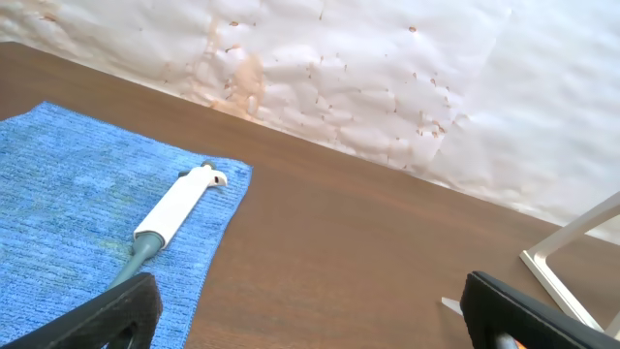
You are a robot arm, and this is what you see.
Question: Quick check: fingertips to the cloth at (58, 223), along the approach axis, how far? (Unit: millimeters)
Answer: 144 millimeters

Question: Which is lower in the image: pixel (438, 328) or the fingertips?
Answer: Pixel (438, 328)

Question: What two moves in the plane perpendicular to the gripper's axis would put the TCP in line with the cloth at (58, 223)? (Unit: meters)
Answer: Left 0.228 meters / down 0.087 meters

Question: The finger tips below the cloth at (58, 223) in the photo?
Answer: Yes

